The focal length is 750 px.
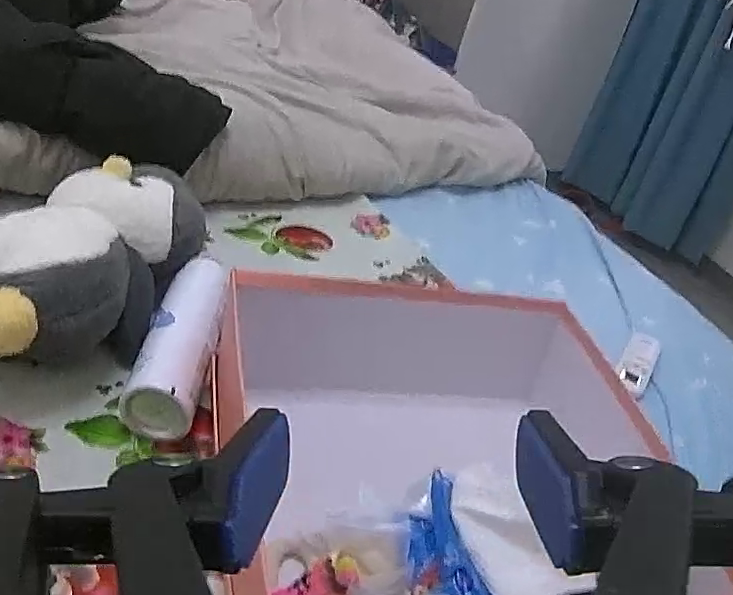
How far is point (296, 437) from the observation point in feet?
1.992

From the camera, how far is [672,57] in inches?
92.37

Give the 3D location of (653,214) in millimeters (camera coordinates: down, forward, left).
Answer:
(-280, 2433, -986)

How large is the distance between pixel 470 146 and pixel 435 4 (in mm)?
1235

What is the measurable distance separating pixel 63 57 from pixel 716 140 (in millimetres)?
2138

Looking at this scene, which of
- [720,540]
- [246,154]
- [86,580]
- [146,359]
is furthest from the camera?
[246,154]

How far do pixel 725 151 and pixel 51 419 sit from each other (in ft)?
7.556

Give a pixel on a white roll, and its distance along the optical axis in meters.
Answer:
[177, 356], 0.581 meters

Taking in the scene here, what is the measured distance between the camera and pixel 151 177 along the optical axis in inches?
27.56

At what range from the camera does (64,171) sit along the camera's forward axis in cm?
75.4

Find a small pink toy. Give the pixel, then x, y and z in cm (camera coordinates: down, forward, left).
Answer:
(322, 576), at (16.9, 43.0, 2.8)

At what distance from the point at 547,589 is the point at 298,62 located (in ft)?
3.206

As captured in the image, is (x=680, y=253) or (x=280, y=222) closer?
(x=280, y=222)

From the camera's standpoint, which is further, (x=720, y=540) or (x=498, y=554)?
(x=498, y=554)

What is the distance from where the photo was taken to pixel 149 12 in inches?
44.47

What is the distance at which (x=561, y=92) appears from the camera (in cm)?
245.4

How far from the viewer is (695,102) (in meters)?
2.223

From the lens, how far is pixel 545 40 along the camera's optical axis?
2260mm

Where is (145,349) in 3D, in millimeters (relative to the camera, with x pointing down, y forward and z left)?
(43, 585, 178)
